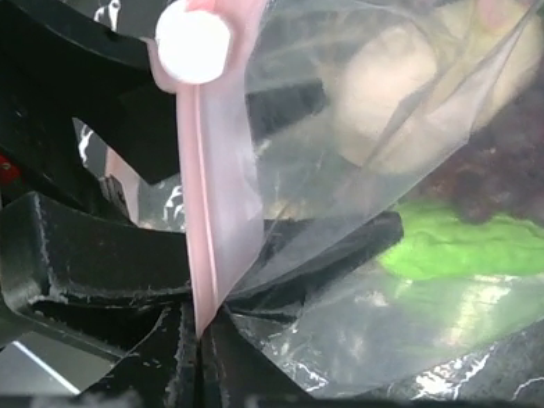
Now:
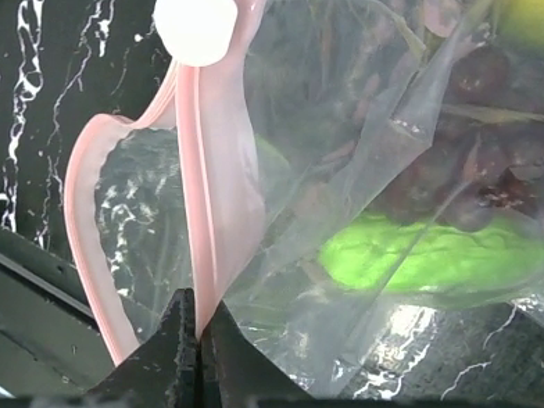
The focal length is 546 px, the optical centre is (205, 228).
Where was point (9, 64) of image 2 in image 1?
hidden
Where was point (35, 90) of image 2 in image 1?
hidden
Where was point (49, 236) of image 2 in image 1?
hidden
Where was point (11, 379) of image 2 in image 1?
[70, 368]
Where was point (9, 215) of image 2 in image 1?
hidden
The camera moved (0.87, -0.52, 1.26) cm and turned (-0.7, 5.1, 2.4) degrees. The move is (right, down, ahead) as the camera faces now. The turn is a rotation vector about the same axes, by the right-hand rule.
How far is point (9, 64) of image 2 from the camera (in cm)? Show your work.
Same point in image 1: hidden, so can't triangulate
Estimated depth ≈ 44.9 cm
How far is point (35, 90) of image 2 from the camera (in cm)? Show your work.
Same point in image 1: hidden, so can't triangulate
Estimated depth ≈ 44.2 cm
